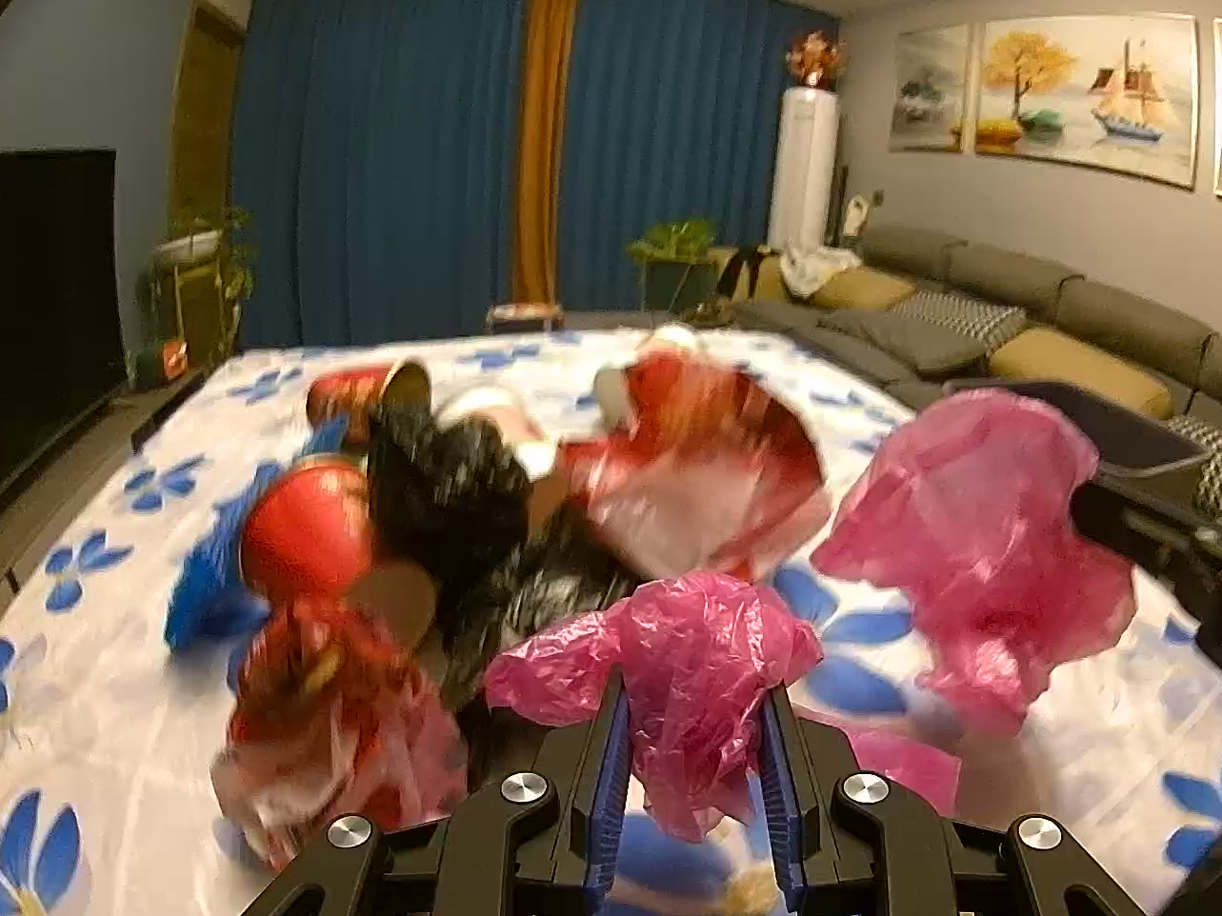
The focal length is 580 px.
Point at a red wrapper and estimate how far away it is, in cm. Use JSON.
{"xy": [714, 475], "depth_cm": 22.6}
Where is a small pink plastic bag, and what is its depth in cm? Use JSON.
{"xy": [958, 518], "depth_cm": 17.9}
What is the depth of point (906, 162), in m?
2.548
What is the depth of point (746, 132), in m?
2.917
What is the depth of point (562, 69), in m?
2.375
